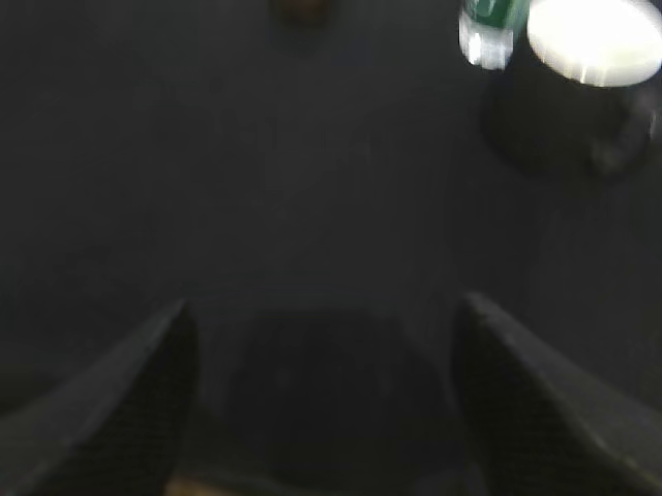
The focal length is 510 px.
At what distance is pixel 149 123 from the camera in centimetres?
29.9

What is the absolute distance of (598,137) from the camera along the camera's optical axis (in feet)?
0.84

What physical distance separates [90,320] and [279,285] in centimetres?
8.7

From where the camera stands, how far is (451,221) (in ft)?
0.88

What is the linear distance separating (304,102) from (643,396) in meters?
0.23

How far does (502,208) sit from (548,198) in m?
0.03

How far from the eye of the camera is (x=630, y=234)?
0.866ft

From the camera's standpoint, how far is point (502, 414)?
0.09 m

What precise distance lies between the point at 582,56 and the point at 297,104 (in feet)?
0.52

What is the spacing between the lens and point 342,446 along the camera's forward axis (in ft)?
0.68

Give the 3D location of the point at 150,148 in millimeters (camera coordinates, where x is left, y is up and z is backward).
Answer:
(104, 46, -290)

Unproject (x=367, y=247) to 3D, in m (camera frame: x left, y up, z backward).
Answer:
(-0.018, -0.009, -0.258)

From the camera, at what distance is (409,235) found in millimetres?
262

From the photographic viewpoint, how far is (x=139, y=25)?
0.34 meters

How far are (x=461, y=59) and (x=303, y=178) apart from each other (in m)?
0.14

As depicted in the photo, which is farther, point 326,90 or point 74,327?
point 326,90

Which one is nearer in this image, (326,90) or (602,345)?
(602,345)

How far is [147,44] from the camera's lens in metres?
0.33

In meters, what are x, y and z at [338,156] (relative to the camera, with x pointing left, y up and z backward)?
(-0.003, 0.042, -0.291)

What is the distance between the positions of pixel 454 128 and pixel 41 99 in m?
0.24
